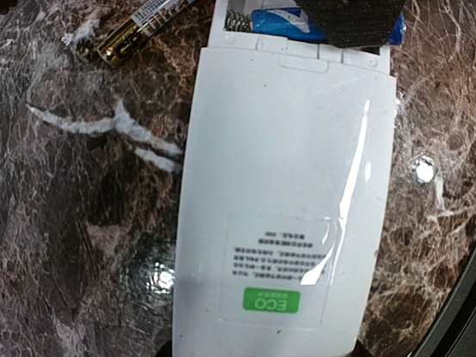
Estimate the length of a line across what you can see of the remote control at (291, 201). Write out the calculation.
Physical span ~ 5.4 cm
Edges: (182, 187), (384, 214)
Span in pixels = sqrt((384 - 182)**2 + (214 - 187)**2) = 204 px
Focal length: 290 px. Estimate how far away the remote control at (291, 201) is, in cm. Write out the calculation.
Distance from the camera = focal length * physical span / span in pixels = 290 * 5.4 / 204 = 7.7 cm
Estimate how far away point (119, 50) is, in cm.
8.0
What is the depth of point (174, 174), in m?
0.090
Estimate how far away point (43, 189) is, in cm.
9.2
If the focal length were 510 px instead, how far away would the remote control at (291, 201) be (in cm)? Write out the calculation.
Distance from the camera = focal length * physical span / span in pixels = 510 * 5.4 / 204 = 13.5 cm
